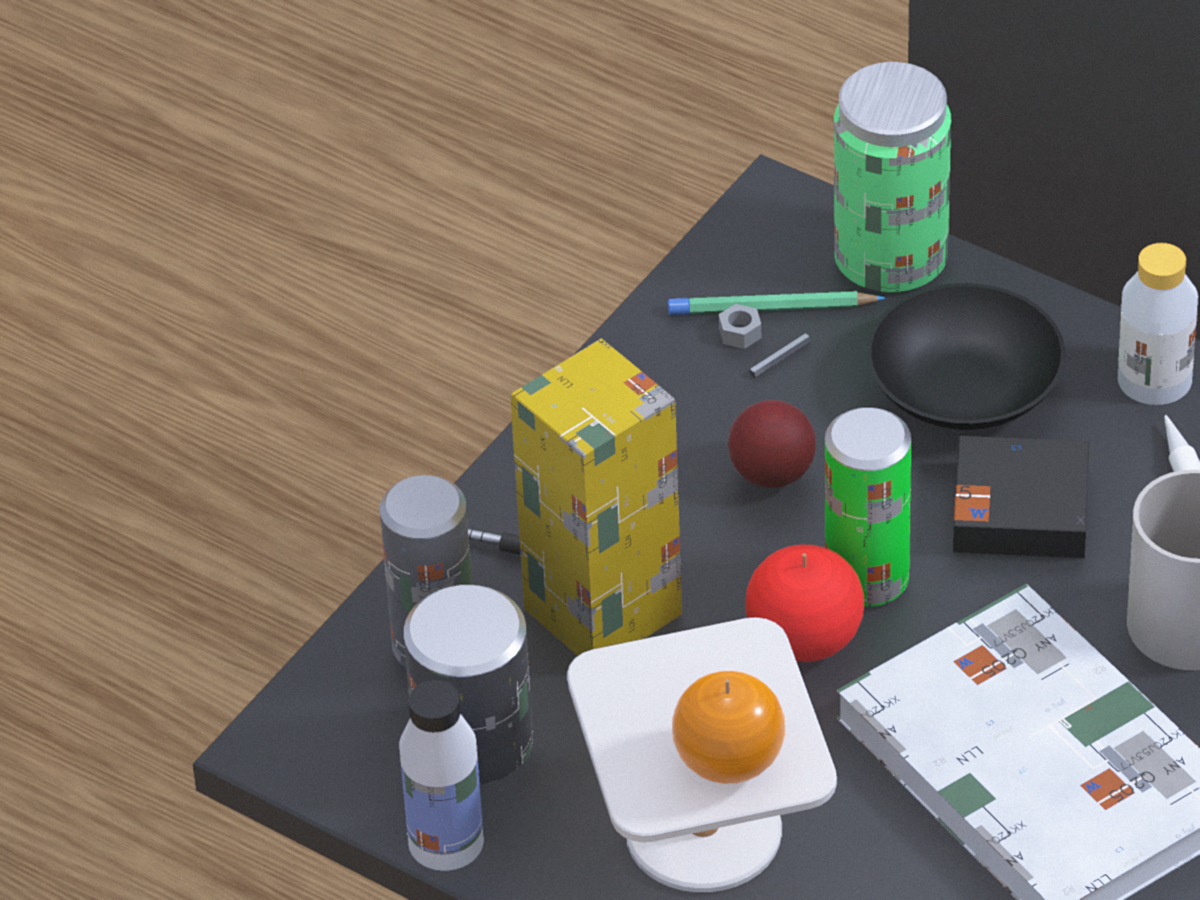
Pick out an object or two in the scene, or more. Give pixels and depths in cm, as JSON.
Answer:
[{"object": "can", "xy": [422, 546], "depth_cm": 314.9}, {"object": "box", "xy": [597, 500], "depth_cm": 313.4}]

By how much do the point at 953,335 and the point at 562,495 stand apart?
1.280ft

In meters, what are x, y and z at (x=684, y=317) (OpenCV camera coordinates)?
(0.056, -0.089, 3.454)

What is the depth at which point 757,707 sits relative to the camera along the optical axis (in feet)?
9.85

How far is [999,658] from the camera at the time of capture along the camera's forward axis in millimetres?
3199

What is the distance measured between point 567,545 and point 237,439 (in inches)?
54.21

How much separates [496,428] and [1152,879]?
4.924ft

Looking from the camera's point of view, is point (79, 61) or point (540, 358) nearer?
point (540, 358)

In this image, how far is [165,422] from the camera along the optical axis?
14.888ft

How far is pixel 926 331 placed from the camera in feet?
11.22

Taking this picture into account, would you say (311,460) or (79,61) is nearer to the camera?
(311,460)

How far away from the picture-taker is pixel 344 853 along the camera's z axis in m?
3.16

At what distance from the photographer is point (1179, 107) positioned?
361.5cm

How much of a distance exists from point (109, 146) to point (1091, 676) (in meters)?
1.82

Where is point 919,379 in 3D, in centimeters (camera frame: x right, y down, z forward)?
(21.0, -4.6, 340.1)

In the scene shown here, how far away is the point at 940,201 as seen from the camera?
341.9cm

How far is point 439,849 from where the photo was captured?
311.6 centimetres

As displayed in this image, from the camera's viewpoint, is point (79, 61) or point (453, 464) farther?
point (79, 61)
